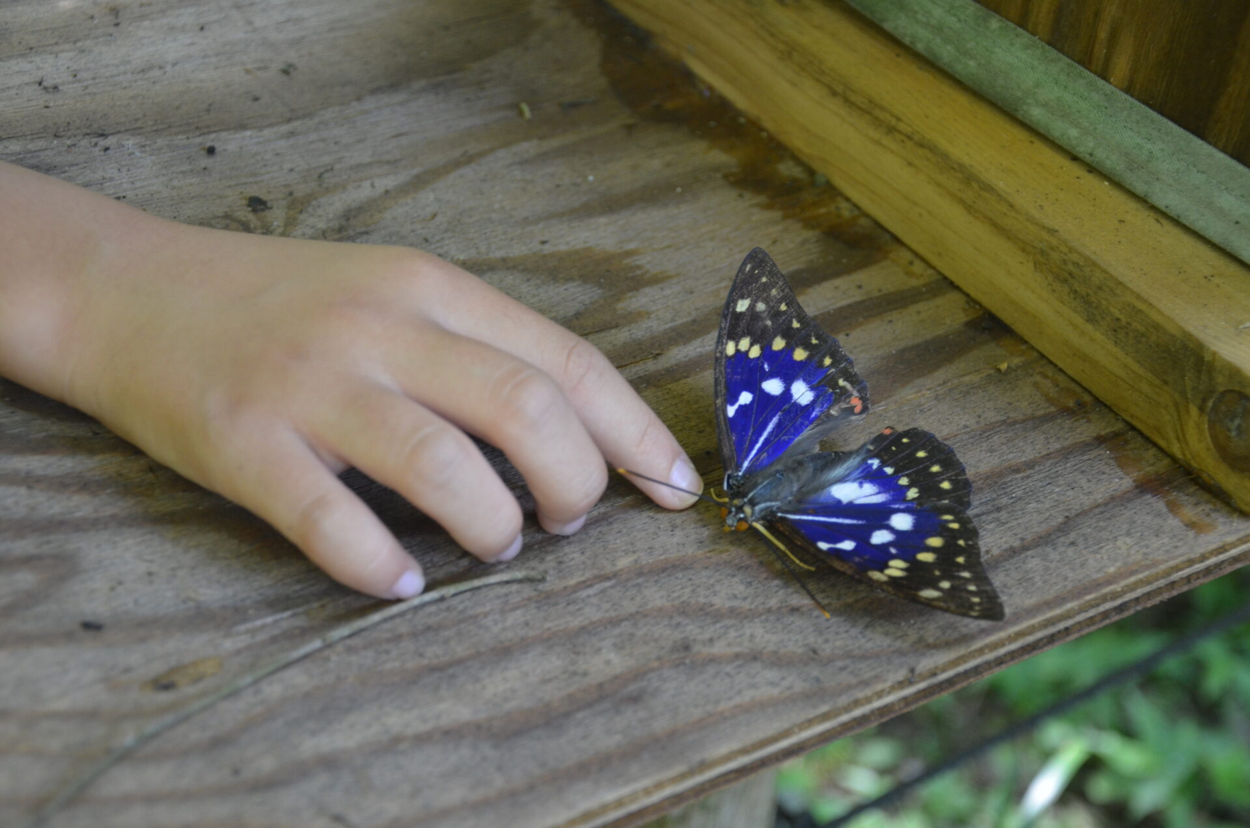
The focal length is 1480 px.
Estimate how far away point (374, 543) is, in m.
0.284
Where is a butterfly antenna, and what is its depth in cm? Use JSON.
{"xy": [666, 484], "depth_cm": 31.2}
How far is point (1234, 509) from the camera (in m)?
0.316
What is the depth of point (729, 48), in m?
0.409
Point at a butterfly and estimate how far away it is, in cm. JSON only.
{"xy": [835, 491], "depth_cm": 31.8}
